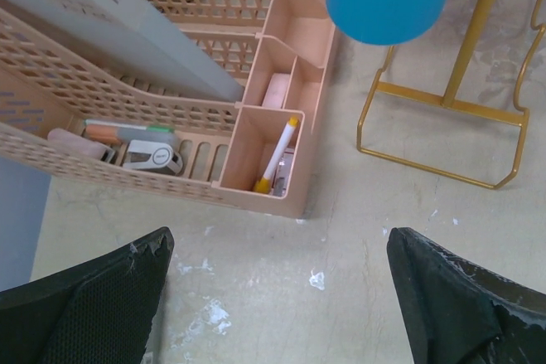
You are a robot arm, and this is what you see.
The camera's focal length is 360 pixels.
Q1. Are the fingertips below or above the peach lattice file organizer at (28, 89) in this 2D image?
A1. The fingertips appear below the peach lattice file organizer at (28, 89) in the 2D image.

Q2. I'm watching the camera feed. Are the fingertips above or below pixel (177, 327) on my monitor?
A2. In the 2D image, the fingertips are above pixel (177, 327).

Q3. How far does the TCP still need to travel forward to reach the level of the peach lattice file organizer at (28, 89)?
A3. Something like 24.9 centimeters.

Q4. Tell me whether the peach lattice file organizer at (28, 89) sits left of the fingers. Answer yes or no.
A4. yes

